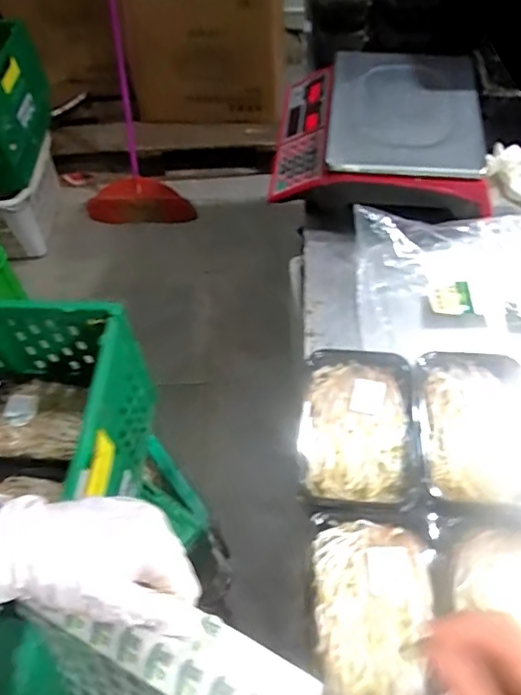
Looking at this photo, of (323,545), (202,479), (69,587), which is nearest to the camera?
(69,587)

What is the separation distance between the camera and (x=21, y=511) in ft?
0.999

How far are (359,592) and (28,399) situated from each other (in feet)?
1.579

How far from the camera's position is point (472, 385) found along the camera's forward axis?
622 millimetres

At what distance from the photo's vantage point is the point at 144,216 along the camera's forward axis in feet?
6.845

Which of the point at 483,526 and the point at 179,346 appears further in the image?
the point at 179,346

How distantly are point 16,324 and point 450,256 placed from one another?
0.593 metres

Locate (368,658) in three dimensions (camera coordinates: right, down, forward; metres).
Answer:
(0.096, 0.276, 0.482)

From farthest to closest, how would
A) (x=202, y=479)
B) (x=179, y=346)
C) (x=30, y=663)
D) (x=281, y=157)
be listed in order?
(x=179, y=346), (x=202, y=479), (x=281, y=157), (x=30, y=663)

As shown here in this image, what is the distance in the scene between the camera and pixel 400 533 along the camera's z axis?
1.760 ft

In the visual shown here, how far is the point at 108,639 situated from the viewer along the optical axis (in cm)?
33.8

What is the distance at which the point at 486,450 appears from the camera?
57.6 centimetres

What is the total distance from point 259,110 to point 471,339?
1.802 metres

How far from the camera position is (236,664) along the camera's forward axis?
1.049 feet

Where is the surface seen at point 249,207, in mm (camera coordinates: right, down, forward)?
(-40, -503, 1950)

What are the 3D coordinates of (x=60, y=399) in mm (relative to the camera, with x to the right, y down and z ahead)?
(-267, 69, 724)

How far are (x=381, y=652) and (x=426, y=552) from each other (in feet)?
0.327

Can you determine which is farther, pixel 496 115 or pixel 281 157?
pixel 496 115

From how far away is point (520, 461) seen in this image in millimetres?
567

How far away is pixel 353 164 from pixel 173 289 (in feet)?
4.044

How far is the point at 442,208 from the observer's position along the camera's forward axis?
0.834 m

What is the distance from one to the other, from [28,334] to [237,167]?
5.803ft

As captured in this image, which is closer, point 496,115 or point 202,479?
point 496,115
